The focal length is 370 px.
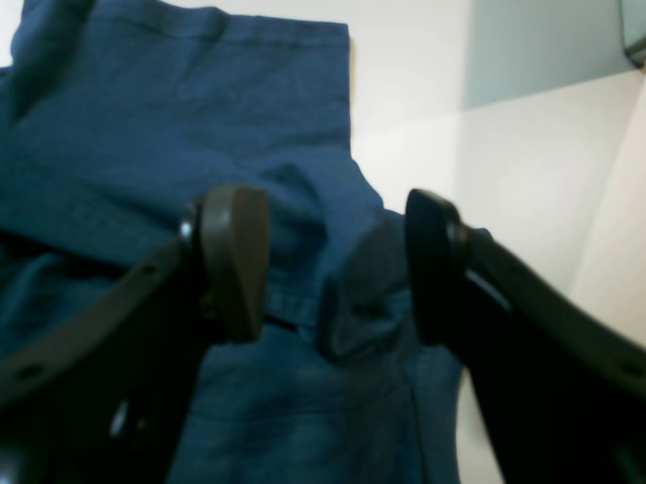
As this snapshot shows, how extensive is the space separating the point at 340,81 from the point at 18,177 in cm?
15.8

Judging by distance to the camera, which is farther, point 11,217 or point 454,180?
point 454,180

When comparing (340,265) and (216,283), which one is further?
(340,265)

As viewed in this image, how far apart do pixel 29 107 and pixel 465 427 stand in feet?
0.843

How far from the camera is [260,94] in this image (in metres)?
0.193

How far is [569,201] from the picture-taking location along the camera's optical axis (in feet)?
0.757

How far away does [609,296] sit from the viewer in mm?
226

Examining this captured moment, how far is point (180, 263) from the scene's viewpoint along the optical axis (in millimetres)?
83

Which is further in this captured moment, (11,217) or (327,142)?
(327,142)

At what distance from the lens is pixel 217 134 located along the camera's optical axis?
0.183 m

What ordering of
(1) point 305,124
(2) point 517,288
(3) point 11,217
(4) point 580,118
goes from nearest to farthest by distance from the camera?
(2) point 517,288
(3) point 11,217
(1) point 305,124
(4) point 580,118

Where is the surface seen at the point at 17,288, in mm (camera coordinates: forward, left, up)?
(151, 123, -19)

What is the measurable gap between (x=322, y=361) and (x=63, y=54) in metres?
0.186

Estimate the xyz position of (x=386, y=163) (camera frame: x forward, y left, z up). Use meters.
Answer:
(0.204, -0.036, 0.044)

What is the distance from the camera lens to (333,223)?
162 mm

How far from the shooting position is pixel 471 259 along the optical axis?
0.271 feet

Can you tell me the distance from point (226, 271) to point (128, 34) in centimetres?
16.5

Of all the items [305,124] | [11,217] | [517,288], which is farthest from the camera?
[305,124]

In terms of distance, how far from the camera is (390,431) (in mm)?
177

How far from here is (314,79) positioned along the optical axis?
0.202 meters

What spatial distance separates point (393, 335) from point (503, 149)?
0.136 m

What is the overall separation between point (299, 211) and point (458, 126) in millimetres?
121

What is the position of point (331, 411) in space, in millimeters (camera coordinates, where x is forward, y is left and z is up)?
(172, -4, -79)
